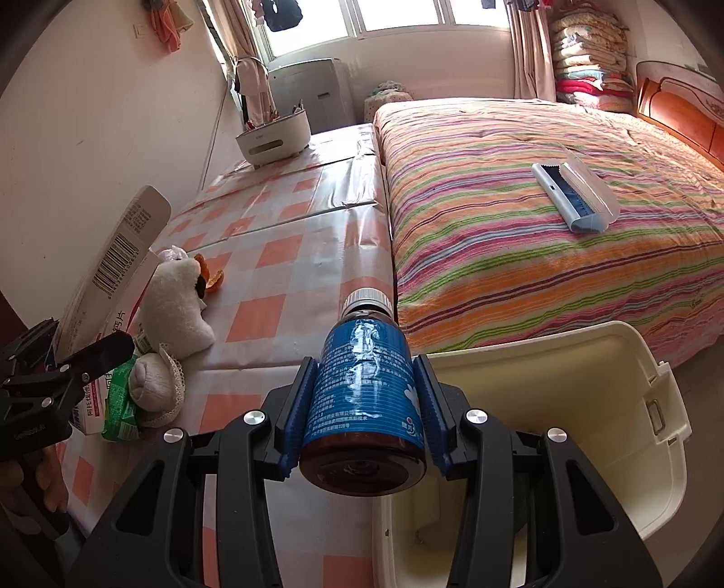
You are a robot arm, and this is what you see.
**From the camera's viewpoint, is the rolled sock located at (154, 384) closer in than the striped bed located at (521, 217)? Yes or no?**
yes

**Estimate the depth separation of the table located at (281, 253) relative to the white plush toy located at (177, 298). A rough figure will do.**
about 4in

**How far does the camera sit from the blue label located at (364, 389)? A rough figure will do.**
about 3in

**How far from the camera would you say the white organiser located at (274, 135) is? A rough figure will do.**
about 25in

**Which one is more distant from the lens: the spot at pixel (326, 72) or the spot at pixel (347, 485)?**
the spot at pixel (326, 72)

